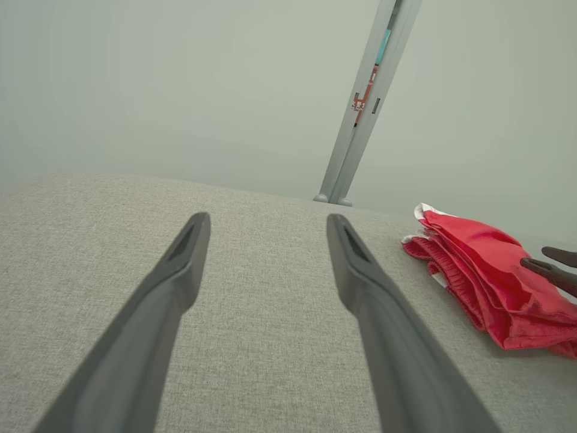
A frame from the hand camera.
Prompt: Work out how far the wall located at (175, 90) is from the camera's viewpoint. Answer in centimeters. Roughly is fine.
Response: 62 centimetres.

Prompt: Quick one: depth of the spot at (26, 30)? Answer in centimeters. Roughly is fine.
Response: That's 53 centimetres.

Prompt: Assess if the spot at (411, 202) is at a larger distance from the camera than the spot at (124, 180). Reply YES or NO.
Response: YES.

